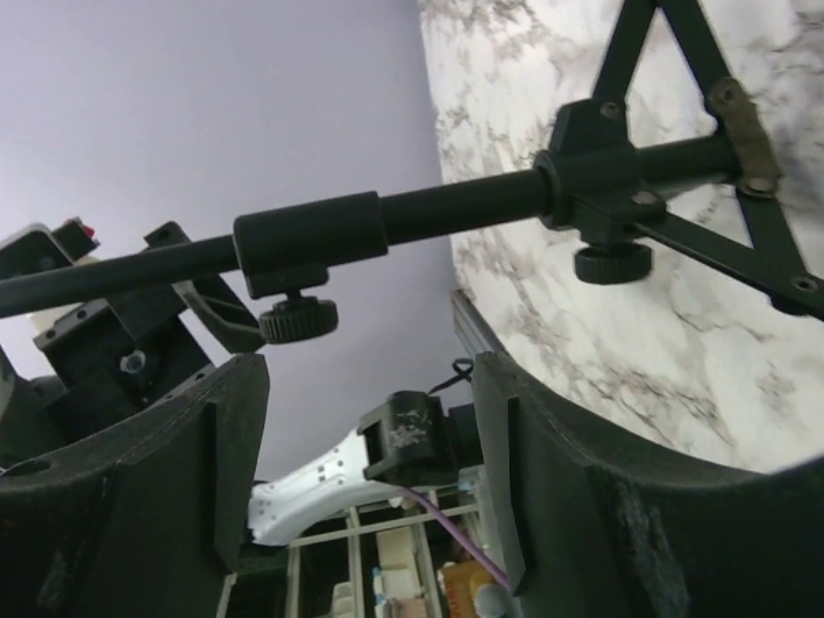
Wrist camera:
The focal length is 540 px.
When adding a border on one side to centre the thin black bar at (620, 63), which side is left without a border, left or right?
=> left
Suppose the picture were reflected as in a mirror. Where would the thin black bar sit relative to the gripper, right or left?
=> left
